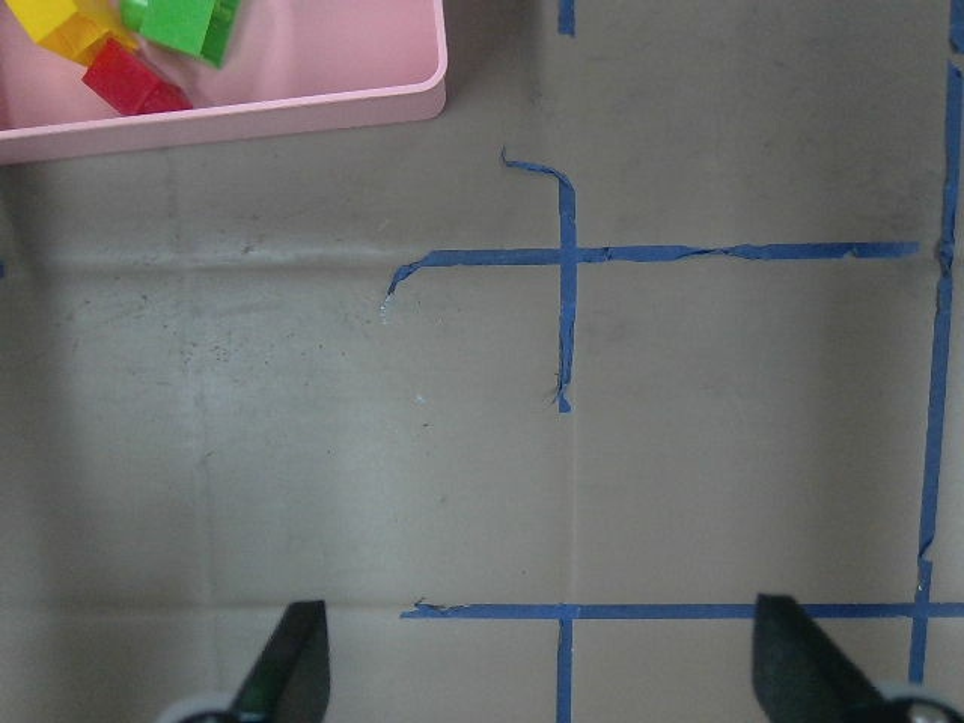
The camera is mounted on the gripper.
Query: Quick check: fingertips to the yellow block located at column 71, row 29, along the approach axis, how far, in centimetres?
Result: 25.3 cm ahead.
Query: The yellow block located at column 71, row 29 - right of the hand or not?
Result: No
